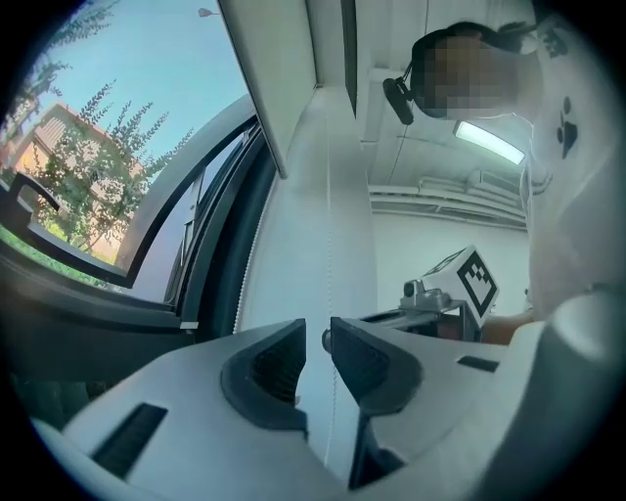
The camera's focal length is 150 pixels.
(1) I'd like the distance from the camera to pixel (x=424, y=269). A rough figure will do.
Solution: approx. 1.62 metres
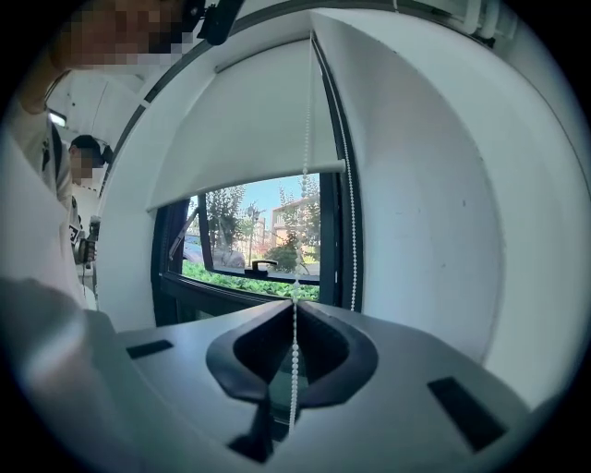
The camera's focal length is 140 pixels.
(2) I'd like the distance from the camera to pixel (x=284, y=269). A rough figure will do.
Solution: approx. 0.57 metres
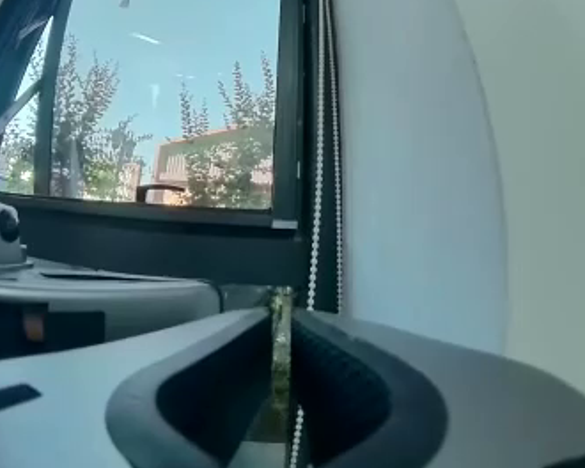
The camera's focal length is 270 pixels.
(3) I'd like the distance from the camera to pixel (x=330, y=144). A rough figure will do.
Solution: approx. 0.31 metres
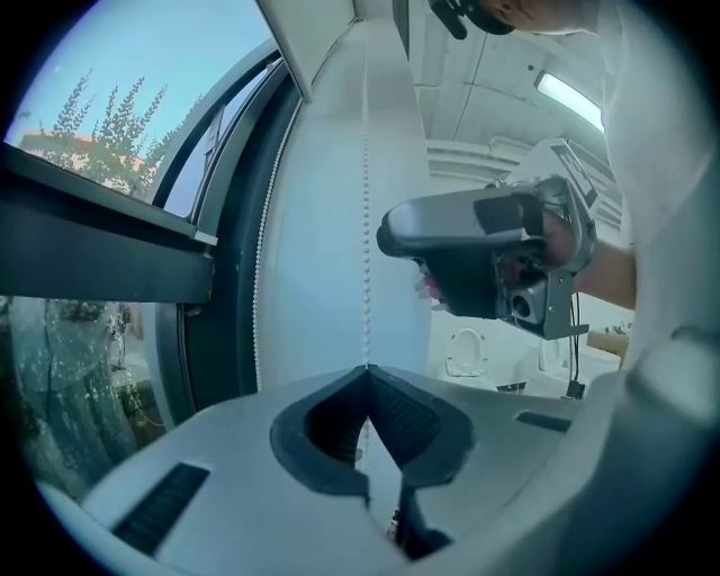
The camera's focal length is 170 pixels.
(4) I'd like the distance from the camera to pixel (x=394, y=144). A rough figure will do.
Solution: approx. 0.21 metres
